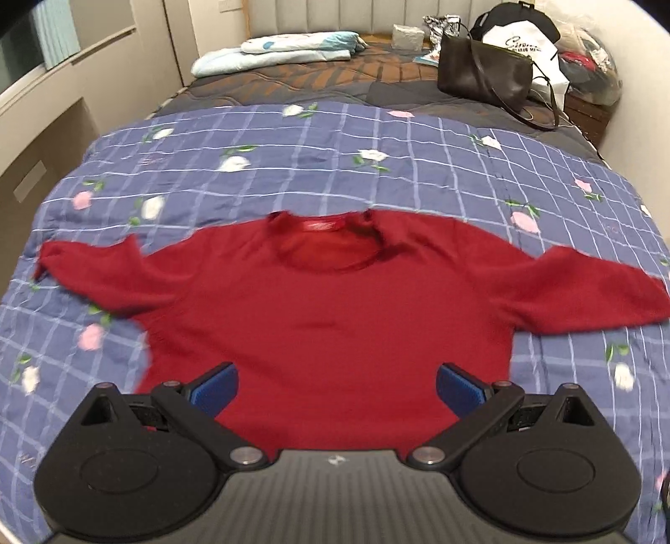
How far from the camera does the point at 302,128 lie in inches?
22.19

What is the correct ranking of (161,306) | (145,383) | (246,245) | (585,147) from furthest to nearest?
1. (585,147)
2. (246,245)
3. (161,306)
4. (145,383)

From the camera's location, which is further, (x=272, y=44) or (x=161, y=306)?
(x=272, y=44)

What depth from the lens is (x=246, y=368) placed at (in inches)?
12.11

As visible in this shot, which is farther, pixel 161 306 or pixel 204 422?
pixel 161 306

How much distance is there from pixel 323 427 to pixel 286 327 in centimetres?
12.4

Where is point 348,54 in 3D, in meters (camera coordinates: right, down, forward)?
(0.040, -0.906, 0.933)

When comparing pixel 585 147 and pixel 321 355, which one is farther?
pixel 585 147

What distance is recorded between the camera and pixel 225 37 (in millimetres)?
1398

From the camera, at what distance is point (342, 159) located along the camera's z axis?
1.679ft

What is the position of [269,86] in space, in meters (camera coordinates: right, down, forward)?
(-0.222, -0.660, 0.827)

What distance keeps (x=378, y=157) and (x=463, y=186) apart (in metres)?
0.159

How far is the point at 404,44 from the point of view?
1071 millimetres

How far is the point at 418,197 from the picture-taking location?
0.457 meters

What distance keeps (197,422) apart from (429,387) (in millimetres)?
266

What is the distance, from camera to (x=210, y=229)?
432mm

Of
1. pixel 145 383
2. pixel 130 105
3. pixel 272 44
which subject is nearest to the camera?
pixel 145 383

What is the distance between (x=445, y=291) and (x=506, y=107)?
0.744 meters

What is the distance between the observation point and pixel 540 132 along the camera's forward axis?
0.682 meters

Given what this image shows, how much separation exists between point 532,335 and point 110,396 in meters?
0.419

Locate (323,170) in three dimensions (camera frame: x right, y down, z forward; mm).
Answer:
(-24, -203, 495)

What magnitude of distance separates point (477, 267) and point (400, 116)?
0.411m

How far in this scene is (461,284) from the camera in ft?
1.213
